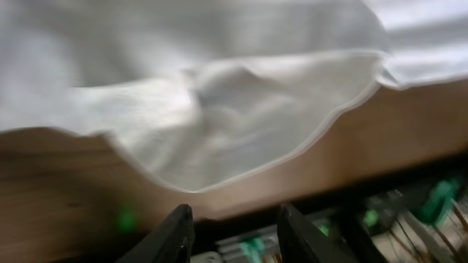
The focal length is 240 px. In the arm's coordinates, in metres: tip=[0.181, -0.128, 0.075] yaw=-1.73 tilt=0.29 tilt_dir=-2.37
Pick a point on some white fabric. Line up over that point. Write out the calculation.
White fabric: pixel (223, 79)
Where the gripper would land: (205, 106)
Offset right in the image ≈ 0.013 m
Offset up in the image ≈ 0.019 m
Image right, in the arm's axes = (cos(yaw), sin(yaw)) = (cos(-1.73), sin(-1.73)) = (-0.159, -0.987)
Image up, in the arm's axes = (-sin(yaw), cos(yaw)) = (0.987, -0.159)
Move = offset right * image right + offset up * image up = 0.013 * (-0.159, -0.987) + 0.019 * (0.987, -0.159) = (0.017, -0.016) m
New position = tip + move = (0.181, -0.128) + (0.017, -0.016) = (0.198, -0.144) m
Distance to move = sqrt(0.017^2 + (-0.016)^2) = 0.023 m
Lined up to begin with (within 0.02 m)? 0.023 >= 0.02, so no
